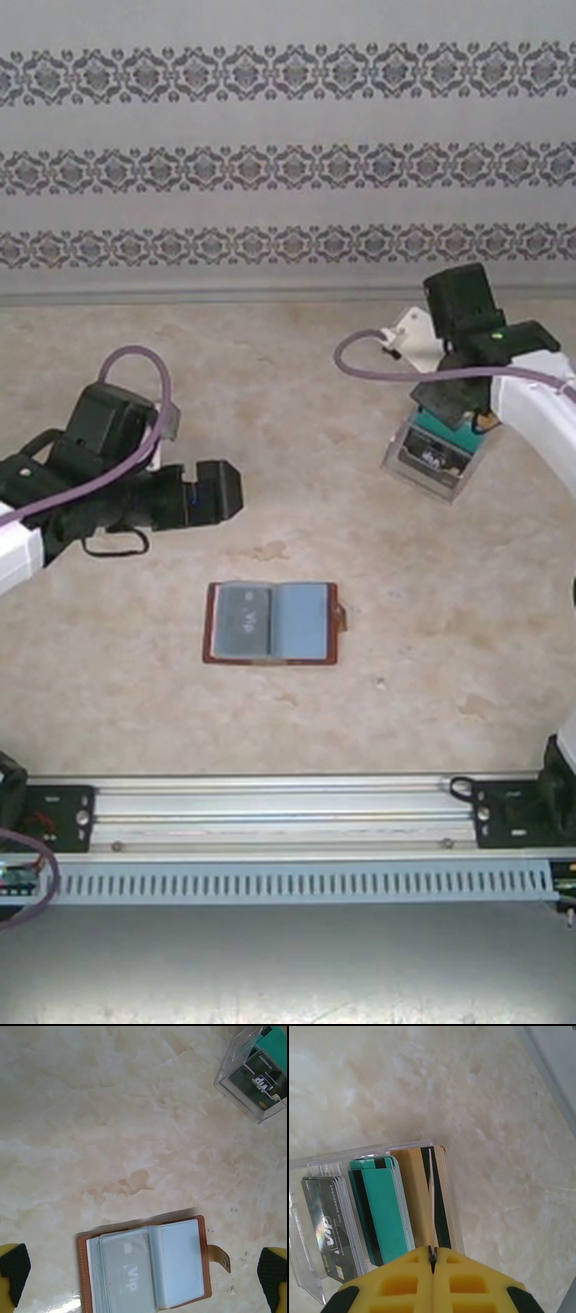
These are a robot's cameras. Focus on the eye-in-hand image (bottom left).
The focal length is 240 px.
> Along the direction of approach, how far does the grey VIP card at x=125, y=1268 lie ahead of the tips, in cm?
11.1cm
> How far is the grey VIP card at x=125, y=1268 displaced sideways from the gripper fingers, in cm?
left: 2.0cm
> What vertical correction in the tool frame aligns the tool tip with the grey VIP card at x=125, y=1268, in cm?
down: 13.2cm
